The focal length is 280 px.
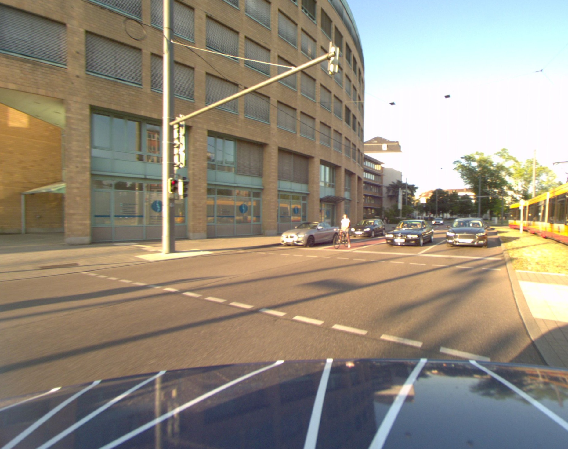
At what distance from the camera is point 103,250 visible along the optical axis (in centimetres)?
1402

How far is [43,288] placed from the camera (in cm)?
826

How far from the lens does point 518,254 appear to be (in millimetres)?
9740

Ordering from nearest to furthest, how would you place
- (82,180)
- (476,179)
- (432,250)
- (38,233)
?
(432,250) → (82,180) → (38,233) → (476,179)

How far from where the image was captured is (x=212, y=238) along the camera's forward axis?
762 inches

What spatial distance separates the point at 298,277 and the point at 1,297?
262 inches

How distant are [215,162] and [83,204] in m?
7.16

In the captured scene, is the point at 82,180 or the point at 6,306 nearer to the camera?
the point at 6,306

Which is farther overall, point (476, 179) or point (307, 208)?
point (476, 179)

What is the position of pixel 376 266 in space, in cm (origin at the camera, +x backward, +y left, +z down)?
(-907, -319, 141)

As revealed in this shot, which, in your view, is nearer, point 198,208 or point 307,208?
point 198,208

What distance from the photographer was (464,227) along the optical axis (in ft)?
46.3

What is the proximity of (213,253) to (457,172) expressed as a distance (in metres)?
79.2

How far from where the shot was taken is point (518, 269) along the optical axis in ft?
24.0

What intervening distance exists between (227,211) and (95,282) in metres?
11.7

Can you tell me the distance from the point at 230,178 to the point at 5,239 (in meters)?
13.3

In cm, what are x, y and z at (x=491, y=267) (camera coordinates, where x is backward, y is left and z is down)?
(-814, -684, 141)

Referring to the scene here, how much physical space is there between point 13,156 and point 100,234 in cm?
1218

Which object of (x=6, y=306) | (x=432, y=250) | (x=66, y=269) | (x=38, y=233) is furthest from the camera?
(x=38, y=233)

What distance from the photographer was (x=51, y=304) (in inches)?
254

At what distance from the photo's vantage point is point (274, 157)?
69.9 feet

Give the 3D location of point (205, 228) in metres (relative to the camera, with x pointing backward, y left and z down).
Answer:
(-18.24, 4.62, 0.26)

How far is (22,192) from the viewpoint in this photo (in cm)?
2297
